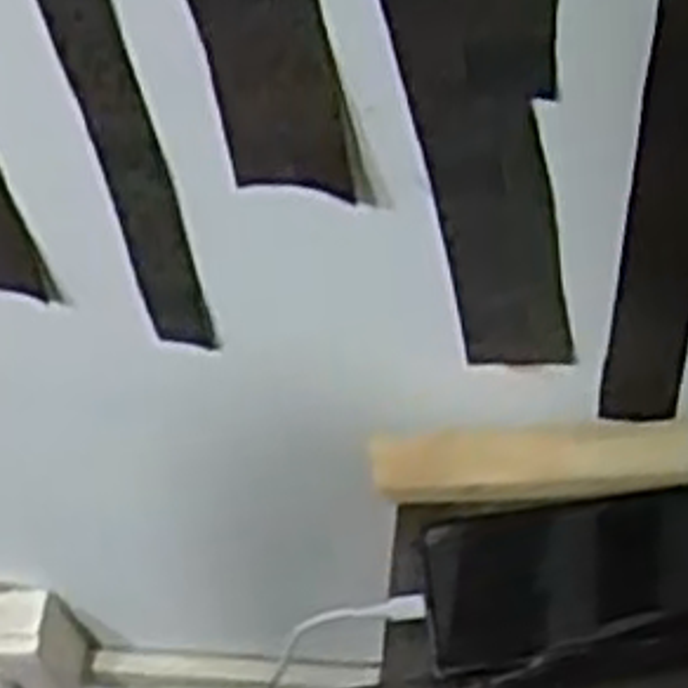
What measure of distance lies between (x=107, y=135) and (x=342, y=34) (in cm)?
11.3

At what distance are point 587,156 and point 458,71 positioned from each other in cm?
6.4

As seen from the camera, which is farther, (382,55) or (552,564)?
(552,564)

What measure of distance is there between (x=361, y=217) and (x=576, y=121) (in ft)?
0.327

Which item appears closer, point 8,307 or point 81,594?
point 8,307

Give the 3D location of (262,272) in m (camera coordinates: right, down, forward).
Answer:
(-0.033, -0.030, 0.650)

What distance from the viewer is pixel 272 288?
25.88 inches

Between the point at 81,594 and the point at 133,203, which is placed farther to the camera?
the point at 81,594

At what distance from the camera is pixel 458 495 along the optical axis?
2.229ft

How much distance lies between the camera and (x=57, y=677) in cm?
104.1

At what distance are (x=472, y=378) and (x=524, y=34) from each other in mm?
206

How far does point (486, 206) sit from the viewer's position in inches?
23.34

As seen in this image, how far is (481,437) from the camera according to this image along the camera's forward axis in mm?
695

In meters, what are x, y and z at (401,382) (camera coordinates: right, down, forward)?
(0.026, 0.017, 0.691)

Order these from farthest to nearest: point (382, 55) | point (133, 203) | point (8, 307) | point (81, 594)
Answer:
point (81, 594)
point (8, 307)
point (133, 203)
point (382, 55)

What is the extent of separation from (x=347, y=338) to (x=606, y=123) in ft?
0.576

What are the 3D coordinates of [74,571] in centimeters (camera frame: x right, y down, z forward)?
(-15.2, 12.9, 89.4)

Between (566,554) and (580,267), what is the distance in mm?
221

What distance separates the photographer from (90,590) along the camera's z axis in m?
0.908

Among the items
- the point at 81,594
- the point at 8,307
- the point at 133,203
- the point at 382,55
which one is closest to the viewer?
the point at 382,55

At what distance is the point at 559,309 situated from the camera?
2.102 ft

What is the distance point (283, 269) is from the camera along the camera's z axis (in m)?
0.644

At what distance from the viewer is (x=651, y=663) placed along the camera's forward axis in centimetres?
63.9
